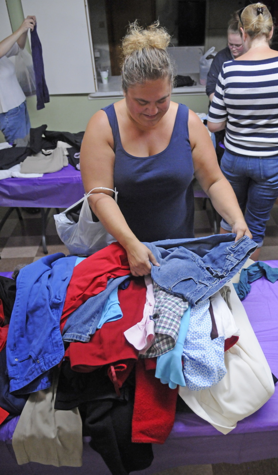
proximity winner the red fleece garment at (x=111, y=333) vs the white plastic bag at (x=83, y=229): the red fleece garment
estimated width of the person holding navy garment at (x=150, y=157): 0.4 m
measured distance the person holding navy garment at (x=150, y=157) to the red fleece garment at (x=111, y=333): 0.6 m
